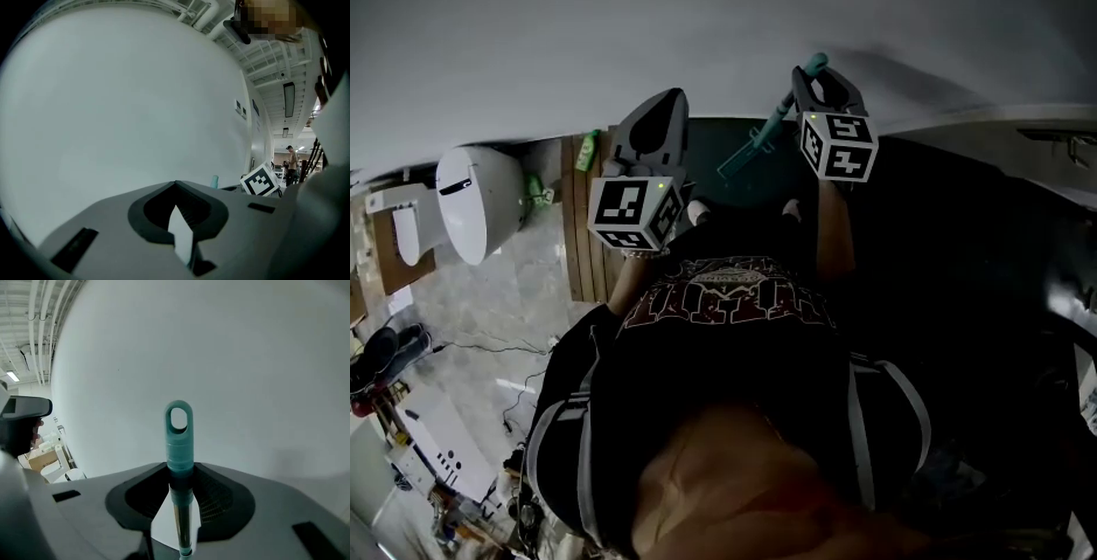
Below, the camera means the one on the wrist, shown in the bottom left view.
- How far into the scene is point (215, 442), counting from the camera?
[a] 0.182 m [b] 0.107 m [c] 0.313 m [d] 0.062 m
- [a]
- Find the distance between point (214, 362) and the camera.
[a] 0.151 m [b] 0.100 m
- [a]
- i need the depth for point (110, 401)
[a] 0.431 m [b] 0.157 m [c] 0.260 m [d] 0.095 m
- [c]
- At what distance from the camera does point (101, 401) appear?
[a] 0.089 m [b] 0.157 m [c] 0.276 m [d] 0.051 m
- [c]
